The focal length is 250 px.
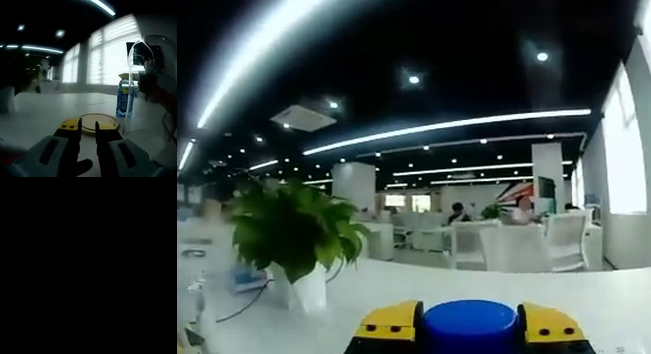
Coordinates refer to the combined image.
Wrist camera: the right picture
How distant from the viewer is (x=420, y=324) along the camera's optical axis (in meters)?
0.088

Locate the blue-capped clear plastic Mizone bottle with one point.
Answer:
(471, 339)

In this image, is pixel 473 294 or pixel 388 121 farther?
pixel 388 121

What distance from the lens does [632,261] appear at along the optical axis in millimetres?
1812

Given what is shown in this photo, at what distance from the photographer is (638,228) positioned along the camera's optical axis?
5.785 ft

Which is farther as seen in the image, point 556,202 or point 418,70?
point 556,202

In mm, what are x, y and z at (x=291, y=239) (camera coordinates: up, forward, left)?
(-125, 472, 264)

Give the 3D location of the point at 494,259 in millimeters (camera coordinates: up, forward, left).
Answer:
(-441, 1223, -415)

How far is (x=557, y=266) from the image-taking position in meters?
1.615

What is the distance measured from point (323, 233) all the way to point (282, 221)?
0.321 ft

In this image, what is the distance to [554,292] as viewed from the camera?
1.969 feet

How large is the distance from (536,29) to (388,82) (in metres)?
1.955

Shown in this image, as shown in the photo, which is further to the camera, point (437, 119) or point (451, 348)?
point (437, 119)

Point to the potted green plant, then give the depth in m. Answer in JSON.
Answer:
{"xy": [297, 229], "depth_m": 0.476}

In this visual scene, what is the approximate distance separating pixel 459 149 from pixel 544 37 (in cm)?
317.2

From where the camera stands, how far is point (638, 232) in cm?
176.0

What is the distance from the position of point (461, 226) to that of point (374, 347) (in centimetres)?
211.6

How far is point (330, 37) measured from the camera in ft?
7.788

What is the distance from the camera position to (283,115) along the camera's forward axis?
3.640 metres
